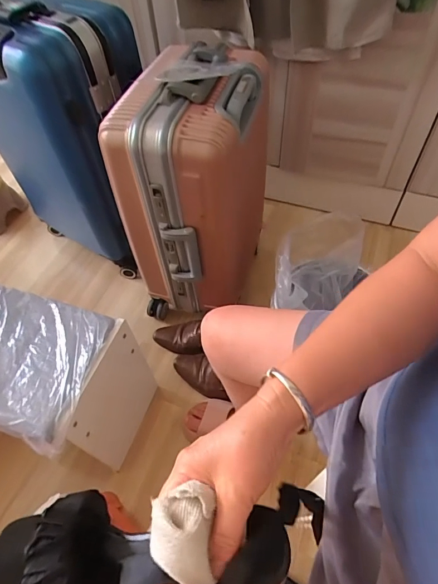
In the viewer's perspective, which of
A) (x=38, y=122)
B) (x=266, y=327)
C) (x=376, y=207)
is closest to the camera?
(x=266, y=327)

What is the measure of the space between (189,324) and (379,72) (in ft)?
2.75

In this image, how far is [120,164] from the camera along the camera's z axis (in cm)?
69.6

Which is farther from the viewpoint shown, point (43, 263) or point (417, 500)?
point (43, 263)

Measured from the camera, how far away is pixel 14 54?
0.74 m

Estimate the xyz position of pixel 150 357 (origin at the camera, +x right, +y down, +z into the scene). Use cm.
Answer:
(-19.9, 19.1, 108.0)

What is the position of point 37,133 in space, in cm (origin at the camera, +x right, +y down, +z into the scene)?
(-42.9, -37.5, 87.7)

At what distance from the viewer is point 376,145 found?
1.15 meters

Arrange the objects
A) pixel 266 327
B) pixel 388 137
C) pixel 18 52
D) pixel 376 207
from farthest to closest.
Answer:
pixel 376 207, pixel 388 137, pixel 18 52, pixel 266 327

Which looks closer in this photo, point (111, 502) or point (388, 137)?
point (111, 502)

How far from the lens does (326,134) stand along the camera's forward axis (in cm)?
116.8

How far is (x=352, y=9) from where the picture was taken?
818mm

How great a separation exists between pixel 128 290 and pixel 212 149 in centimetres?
69.5

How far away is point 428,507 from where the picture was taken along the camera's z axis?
256 mm

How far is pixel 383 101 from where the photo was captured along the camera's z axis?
1042 mm

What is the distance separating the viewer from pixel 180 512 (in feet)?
0.79

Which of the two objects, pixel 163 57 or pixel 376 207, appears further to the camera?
pixel 376 207

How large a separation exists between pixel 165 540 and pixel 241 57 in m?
0.87

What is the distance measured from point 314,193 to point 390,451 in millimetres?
1181

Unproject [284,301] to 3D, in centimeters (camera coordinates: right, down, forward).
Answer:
(11.9, 1.8, 67.7)

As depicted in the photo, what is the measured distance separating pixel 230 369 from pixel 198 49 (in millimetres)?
635

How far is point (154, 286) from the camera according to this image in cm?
101.8

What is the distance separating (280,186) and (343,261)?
0.70 meters
